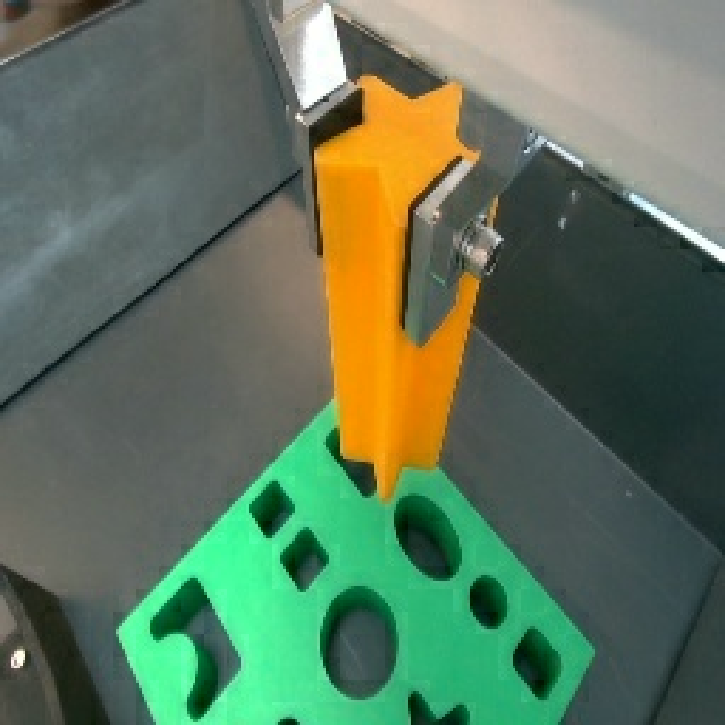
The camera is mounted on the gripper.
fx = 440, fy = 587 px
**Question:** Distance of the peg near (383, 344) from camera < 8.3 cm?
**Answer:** no

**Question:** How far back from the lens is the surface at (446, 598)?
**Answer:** about 30.8 cm

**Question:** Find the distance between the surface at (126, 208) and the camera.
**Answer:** about 48.6 cm

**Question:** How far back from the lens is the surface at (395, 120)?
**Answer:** about 13.9 cm

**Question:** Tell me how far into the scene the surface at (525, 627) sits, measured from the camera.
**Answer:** about 29.9 cm

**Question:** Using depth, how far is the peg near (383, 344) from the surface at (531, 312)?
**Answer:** about 29.2 cm

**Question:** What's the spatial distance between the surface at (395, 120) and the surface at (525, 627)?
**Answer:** about 27.1 cm

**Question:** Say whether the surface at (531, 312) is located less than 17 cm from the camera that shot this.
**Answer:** no

